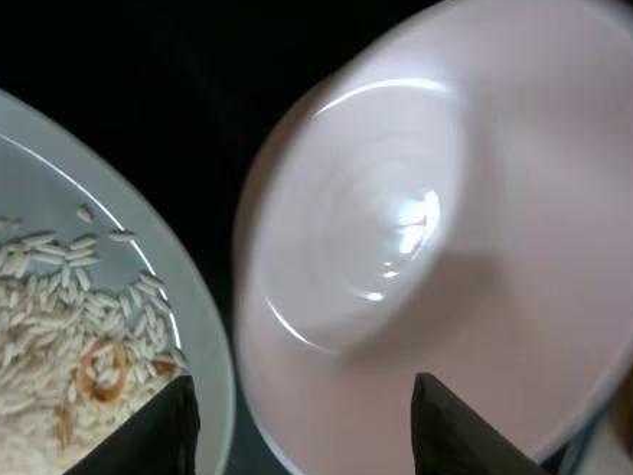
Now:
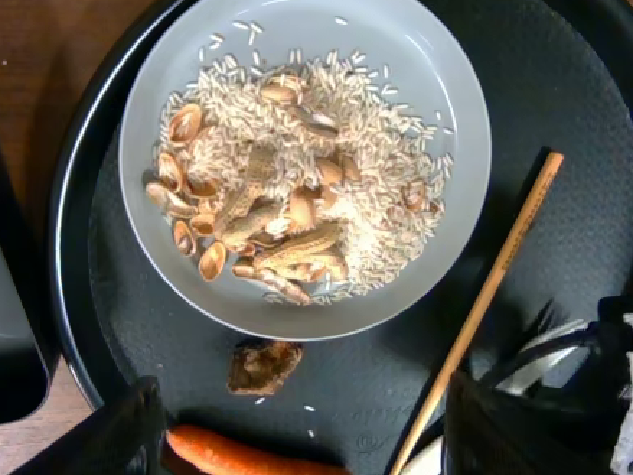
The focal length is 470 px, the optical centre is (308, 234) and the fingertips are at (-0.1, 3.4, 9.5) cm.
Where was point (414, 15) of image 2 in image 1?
out of view
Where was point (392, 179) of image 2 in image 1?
[34, 376]
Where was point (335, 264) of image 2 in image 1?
out of view
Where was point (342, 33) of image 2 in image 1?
out of view
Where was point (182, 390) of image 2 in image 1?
out of view
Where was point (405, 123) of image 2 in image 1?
[17, 257]
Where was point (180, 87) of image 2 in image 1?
out of view
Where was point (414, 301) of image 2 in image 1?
out of view
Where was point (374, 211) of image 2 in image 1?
[18, 451]
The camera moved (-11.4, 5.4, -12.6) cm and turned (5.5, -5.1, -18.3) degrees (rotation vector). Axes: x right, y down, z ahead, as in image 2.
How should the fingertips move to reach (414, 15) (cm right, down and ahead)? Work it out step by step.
In image 1: out of view, so can't triangulate
Depth ~ 22.1 cm
Right of the camera = (x - centre x) * depth / focal length = (414 - 308) * 22.1 / 470 = 5.0 cm
Down from the camera = (y - centre y) * depth / focal length = (15 - 234) * 22.1 / 470 = -10.3 cm
Offset = (right, down, depth) - fingertips = (5.0, -10.3, 22.1) - (-0.1, 3.4, 9.5) = (5.1, -13.7, 12.6) cm
If I closed now, would that point be between the fingertips? no
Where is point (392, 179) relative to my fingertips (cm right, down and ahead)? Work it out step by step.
In image 1: (34, 376)
Lens distortion: small
With the camera's turn undone = (34, 376) rotated by (-5.5, 5.1, 18.3) degrees = (45, 332)
Shift in x = 45 - 392 = -347 px
Pixels from centre = 45 - 308 = -263 px
Depth = (focal length * move right - pixels from centre * move ahead) / shift = (470 * (-11.4) - (-263) * (-12.6)) / (-347) = (-5358 - 3313.8) / (-347) = -8671.8 / (-347) = 25.0 cm
Right of the camera = (x - centre x) * depth / focal length = (392 - 308) * 25.0 / 470 = 4.5 cm
Down from the camera = (y - centre y) * depth / focal length = (179 - 234) * 25.0 / 470 = -2.9 cm
Offset = (right, down, depth) - fingertips = (4.5, -2.9, 25.0) - (-0.1, 3.4, 9.5) = (4.6, -6.3, 15.5) cm
If I closed now, would that point be between the fingertips? no
